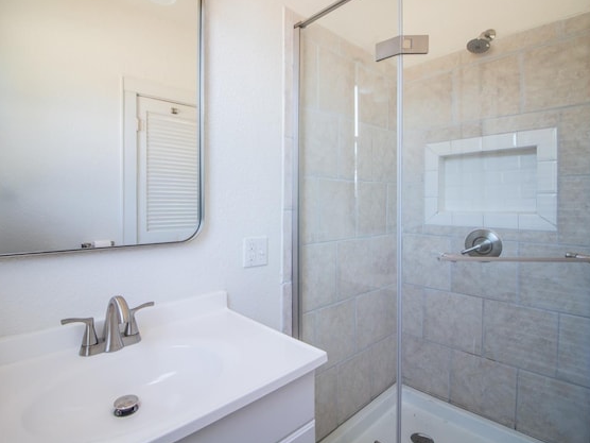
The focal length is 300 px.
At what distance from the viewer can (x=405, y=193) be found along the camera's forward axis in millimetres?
1343

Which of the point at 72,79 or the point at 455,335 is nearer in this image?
the point at 72,79

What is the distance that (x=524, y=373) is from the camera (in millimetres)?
1444

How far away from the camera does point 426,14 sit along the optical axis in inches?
50.5

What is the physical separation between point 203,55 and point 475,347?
177 cm

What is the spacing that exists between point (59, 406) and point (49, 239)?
0.39m

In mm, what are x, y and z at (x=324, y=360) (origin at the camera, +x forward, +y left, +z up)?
(770, -72, -351)

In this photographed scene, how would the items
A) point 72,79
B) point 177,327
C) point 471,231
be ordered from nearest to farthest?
point 72,79 < point 177,327 < point 471,231

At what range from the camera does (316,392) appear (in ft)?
4.57

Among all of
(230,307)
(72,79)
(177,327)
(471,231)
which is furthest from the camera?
(471,231)

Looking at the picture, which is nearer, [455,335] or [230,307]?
[230,307]

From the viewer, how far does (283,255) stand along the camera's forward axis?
4.24 ft

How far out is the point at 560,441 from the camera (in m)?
1.37

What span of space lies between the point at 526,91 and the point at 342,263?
106cm

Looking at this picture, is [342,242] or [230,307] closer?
[230,307]

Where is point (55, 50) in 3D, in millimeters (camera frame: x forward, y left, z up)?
(738, 612, 436)

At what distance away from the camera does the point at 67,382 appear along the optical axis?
66 centimetres

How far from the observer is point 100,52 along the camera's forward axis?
0.81 meters

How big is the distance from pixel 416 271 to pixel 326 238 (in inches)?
18.3

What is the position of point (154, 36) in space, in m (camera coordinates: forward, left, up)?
(0.91, 0.44, 0.57)

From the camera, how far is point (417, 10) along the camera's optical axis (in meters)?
1.25

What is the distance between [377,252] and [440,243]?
11.4 inches

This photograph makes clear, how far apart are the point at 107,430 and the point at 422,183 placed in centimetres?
139
